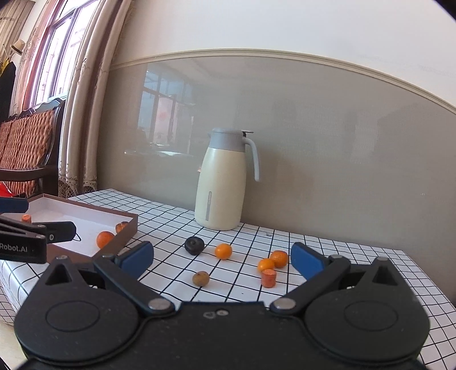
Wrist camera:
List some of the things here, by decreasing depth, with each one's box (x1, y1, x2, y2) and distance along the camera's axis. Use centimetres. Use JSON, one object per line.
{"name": "beige curtain", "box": [59, 0, 131, 198], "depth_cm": 71.7}
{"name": "cream thermos jug", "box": [195, 128, 259, 230], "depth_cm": 54.7}
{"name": "shallow cardboard box", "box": [27, 194, 138, 263], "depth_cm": 46.6}
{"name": "black round object", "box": [184, 236, 205, 256], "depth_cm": 42.9}
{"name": "orange fruit", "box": [215, 243, 232, 260], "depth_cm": 41.7}
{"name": "orange fruit", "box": [269, 250, 289, 268], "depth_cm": 40.2}
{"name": "orange fruit", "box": [257, 258, 275, 272], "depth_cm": 38.2}
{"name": "orange fruit", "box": [96, 231, 115, 249], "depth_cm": 36.0}

